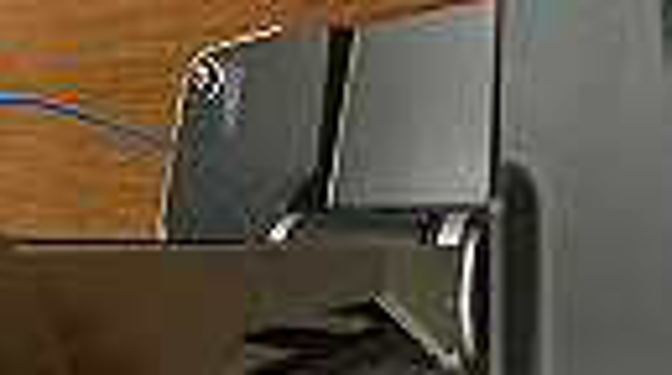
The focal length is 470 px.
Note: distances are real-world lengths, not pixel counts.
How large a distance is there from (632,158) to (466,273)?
0.174 m

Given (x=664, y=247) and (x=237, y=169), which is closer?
(x=664, y=247)

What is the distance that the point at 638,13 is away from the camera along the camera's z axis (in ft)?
1.298

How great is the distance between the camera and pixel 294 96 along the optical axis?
55.2 centimetres

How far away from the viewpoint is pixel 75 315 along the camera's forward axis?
0.106 meters

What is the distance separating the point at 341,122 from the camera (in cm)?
53.8

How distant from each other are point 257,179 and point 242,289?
401 mm

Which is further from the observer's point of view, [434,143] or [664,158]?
[434,143]

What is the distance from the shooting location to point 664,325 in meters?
0.342

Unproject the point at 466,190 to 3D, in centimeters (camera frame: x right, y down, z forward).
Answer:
(12.4, 0.3, 44.6)

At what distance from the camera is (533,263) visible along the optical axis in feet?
1.232

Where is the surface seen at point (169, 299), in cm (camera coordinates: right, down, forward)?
(-4.6, 3.1, 13.1)

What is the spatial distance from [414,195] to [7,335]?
1.347ft

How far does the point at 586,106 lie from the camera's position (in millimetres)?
398

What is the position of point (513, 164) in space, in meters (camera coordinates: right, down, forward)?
(0.154, -0.020, 0.406)

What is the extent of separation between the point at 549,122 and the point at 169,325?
0.372 metres

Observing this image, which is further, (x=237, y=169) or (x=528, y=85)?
(x=237, y=169)

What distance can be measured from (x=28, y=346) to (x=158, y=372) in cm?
3.9

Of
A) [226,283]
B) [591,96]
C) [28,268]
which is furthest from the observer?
[591,96]

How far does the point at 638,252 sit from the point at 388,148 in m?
0.248

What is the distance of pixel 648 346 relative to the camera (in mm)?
342

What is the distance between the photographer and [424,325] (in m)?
0.296

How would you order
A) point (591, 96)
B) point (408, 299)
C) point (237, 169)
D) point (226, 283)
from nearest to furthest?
1. point (226, 283)
2. point (408, 299)
3. point (591, 96)
4. point (237, 169)
